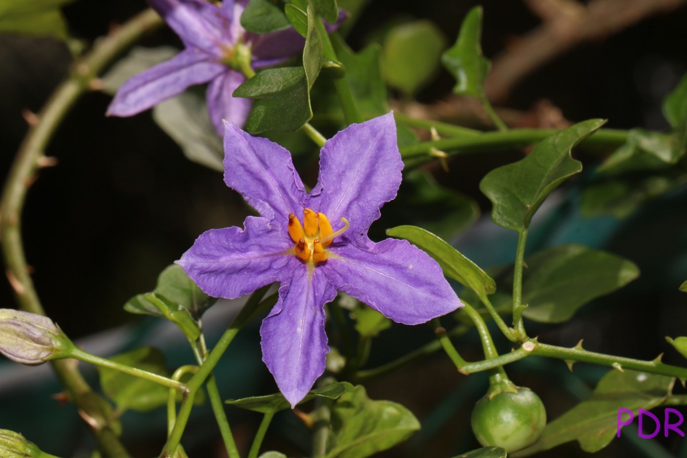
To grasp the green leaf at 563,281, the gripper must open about 1.1 cm.
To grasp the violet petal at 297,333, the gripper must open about 0.9 cm.
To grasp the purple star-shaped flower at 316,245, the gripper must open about 3.4 cm.
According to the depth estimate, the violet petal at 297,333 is 13.9 cm from the camera.
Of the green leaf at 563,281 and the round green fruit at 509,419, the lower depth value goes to the round green fruit.
